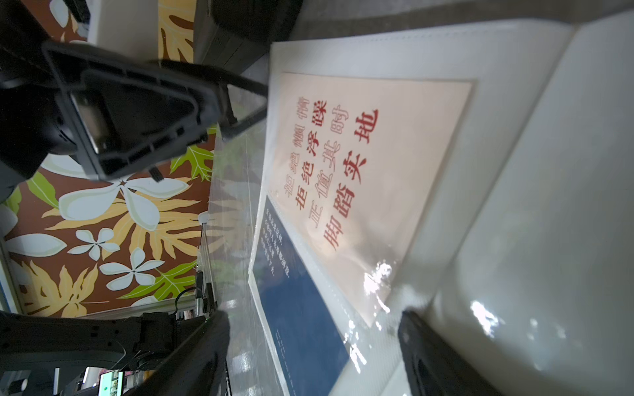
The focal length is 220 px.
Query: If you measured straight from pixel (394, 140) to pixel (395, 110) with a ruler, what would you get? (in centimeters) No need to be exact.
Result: Around 1 cm.
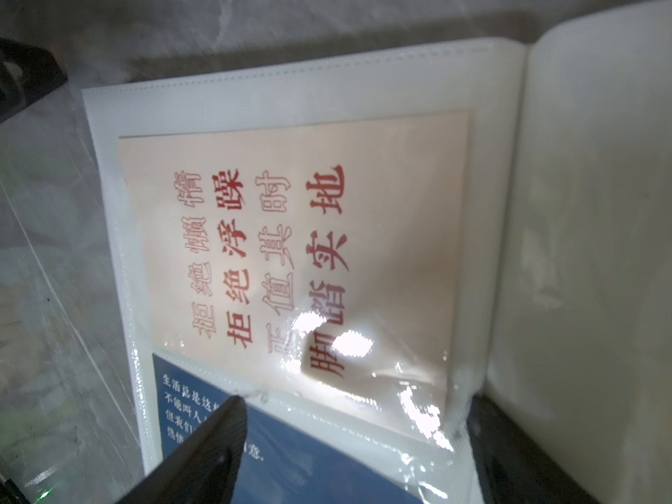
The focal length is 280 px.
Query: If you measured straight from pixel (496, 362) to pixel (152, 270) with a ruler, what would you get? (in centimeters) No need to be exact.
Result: Around 15 cm.
